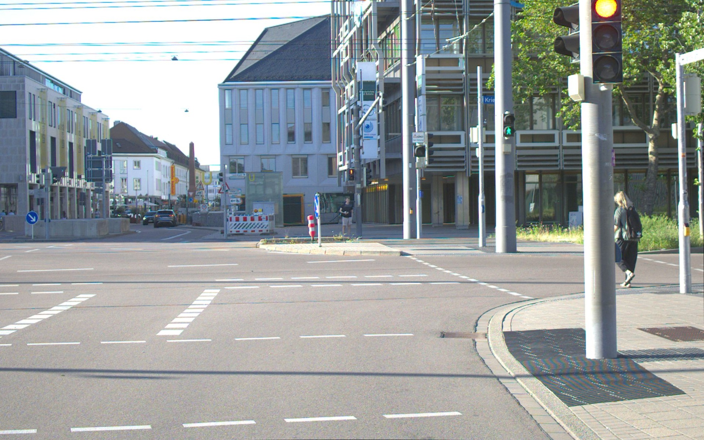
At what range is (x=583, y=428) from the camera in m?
8.31

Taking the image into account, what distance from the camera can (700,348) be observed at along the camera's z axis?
12.1 m

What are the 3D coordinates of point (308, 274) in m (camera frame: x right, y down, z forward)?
(-0.78, 1.10, 23.69)

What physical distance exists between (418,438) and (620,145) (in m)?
60.3

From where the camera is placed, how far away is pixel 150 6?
34.0m

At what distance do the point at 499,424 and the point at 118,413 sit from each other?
2673 millimetres

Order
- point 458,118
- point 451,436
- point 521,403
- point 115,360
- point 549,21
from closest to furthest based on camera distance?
1. point 451,436
2. point 521,403
3. point 115,360
4. point 549,21
5. point 458,118

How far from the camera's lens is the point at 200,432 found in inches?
318

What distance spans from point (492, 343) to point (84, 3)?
23.3m

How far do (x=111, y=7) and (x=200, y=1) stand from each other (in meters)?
2.41

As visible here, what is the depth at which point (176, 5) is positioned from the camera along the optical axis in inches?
1344

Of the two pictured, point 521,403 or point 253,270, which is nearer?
point 521,403

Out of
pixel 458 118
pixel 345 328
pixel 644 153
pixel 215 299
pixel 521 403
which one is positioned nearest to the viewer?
pixel 521 403

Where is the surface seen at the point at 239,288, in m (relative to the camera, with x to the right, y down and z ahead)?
(-1.80, 1.18, 20.41)

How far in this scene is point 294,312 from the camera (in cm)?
1629

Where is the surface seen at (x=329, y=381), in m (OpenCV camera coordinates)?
(-0.17, 1.36, 10.37)

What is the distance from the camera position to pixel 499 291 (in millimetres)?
19626

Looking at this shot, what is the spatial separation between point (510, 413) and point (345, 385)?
177cm

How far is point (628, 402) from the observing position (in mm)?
9084

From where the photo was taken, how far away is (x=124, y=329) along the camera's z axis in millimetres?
14302

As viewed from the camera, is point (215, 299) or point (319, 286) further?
point (319, 286)

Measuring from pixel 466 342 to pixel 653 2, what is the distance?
46.1 meters
